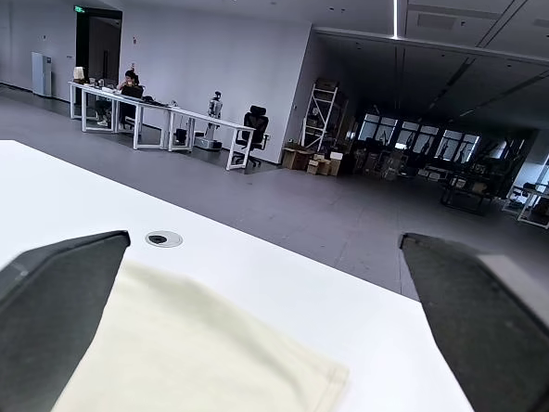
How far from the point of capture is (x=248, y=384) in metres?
0.24

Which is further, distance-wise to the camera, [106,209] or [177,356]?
[106,209]

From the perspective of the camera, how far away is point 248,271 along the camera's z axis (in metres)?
0.42

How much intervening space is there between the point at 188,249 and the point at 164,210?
6.70 inches

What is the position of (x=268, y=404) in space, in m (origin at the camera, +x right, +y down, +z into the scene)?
(-0.005, 0.163, 0.225)

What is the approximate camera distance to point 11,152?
0.70 meters

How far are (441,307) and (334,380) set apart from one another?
232 millimetres

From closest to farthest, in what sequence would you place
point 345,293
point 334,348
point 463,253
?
point 463,253 < point 334,348 < point 345,293

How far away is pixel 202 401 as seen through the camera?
0.706 ft

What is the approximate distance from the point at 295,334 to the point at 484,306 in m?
0.28

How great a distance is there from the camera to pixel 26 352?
0.05 m

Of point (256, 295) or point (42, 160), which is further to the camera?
point (42, 160)

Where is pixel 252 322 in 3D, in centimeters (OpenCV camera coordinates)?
(-2.5, 13.1, 31.0)

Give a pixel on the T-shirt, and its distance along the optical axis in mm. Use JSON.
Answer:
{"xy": [212, 363], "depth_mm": 250}

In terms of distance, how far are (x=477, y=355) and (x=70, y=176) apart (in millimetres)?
777

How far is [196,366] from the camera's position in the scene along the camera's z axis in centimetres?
24.3

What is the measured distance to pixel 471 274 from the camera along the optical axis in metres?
0.06

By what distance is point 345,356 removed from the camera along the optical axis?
29.2cm
